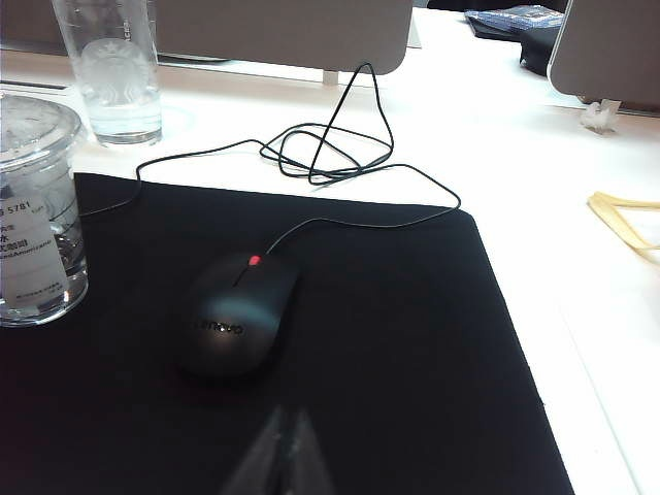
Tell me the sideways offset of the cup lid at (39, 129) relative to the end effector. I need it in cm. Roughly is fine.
Left 14 cm.
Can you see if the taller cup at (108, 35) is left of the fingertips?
Yes.
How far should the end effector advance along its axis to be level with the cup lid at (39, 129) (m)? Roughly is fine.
Around 0.16 m.
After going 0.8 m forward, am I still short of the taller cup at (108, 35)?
No.
